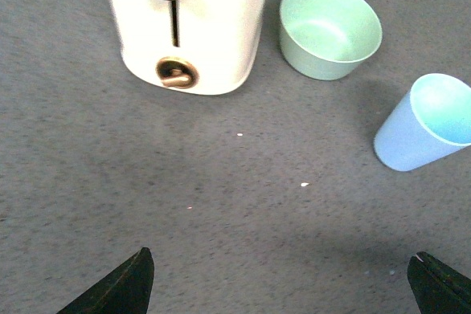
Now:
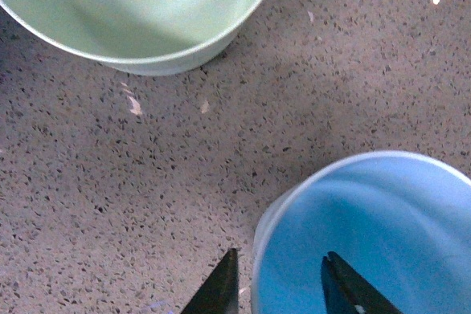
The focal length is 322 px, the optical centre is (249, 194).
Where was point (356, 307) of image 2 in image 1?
on the gripper
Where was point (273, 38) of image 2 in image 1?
[366, 71]
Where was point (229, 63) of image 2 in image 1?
[350, 79]
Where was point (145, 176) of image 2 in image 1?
[322, 118]
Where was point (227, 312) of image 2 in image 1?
on the gripper
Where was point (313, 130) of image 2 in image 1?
[389, 106]
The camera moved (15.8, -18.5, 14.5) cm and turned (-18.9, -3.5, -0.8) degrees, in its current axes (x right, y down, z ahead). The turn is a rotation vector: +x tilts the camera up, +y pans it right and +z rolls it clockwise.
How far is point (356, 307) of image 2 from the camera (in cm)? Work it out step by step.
Same point in image 1: it moves with the camera, so can't triangulate
Depth ≈ 7.5 cm
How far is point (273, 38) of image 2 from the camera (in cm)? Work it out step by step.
Same point in image 1: (366, 71)
Lens distortion: small
With the camera's turn undone = (366, 71) rotated by (18.9, 3.5, 0.8) degrees = (421, -78)
Parallax in x = 421 − 273 = 148 px
Pixels from centre = 421 − 249 = 172 px
Depth = (focal length × move right − pixels from centre × move ahead) / parallax = (322 × 15.8 − 172 × 14.5) / 148 = (5087.6 − 2494) / 148 = 2593.6 / 148 = 17.5 cm
